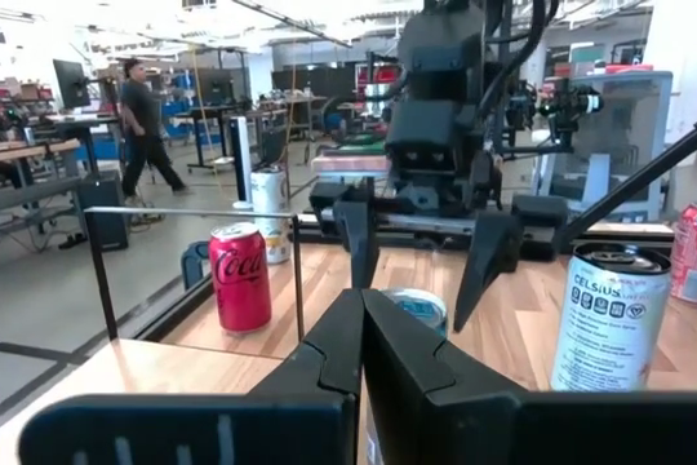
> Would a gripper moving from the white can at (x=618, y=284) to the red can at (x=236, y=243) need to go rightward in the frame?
no
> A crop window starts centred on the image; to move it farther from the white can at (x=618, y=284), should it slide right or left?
left
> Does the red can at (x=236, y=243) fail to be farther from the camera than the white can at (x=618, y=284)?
no
